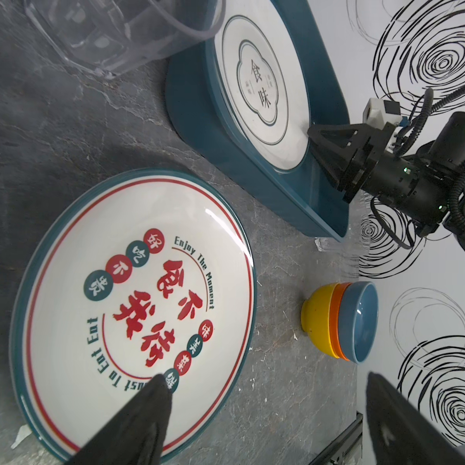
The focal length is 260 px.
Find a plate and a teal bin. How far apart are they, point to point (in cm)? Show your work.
Plate: at (136, 301), depth ≈ 18.6 cm
Teal bin: at (247, 168), depth ≈ 24.6 cm
Difference in the image plane ≈ 12.7 cm
Depth difference = 24.6 - 18.6 = 6.0 cm
Distance = sqrt(difference in the image plane^2 + depth difference^2) = sqrt(12.7^2 + 6.0^2) = 14.0 cm
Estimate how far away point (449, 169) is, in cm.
31.6
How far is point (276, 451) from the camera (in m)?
0.35
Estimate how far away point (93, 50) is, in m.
0.16
